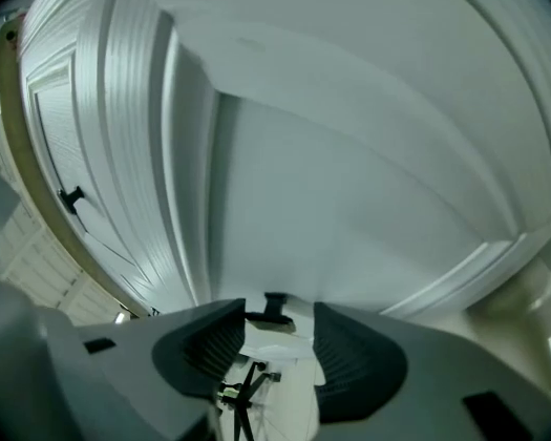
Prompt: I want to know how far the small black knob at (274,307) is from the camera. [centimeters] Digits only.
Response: 10.0

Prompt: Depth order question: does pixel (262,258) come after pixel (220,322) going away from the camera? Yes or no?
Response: yes

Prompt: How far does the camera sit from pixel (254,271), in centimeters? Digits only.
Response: 9.9

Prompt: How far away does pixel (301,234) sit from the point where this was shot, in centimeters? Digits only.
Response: 7.8

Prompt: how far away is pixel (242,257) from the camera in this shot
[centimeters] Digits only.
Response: 9.4

